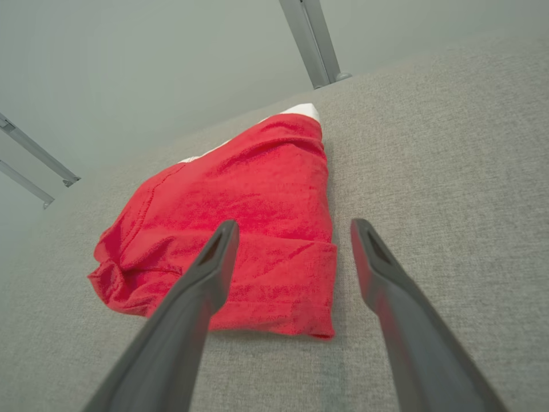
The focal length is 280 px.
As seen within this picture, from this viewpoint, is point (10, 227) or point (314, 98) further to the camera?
point (10, 227)

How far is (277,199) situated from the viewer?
0.595 ft

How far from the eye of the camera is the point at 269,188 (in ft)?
0.62

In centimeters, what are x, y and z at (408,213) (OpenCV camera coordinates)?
(8.4, 0.5, 17.6)

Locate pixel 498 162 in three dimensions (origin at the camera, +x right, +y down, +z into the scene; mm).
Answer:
(142, -28, 171)

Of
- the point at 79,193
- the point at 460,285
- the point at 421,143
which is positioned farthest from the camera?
the point at 79,193

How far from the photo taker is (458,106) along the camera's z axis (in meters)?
0.22

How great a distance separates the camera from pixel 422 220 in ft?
0.56

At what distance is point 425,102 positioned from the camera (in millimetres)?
240

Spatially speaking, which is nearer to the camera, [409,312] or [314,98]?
[409,312]

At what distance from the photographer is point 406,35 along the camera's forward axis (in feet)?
1.82

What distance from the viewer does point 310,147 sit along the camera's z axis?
0.21 metres

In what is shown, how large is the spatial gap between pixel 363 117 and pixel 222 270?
227 mm

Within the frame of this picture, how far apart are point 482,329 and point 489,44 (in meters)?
0.28

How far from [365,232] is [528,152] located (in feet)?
0.49

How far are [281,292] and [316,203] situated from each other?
0.07 meters

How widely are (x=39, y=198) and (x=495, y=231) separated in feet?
4.22

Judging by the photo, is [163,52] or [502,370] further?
[163,52]

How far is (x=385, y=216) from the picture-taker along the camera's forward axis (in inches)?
7.16

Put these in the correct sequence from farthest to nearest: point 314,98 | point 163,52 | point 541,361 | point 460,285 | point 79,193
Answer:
point 163,52, point 79,193, point 314,98, point 460,285, point 541,361

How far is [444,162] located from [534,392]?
0.14m

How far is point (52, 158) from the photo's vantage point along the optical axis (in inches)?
41.20

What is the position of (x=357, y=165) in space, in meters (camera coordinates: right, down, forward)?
(0.066, -0.032, 0.223)
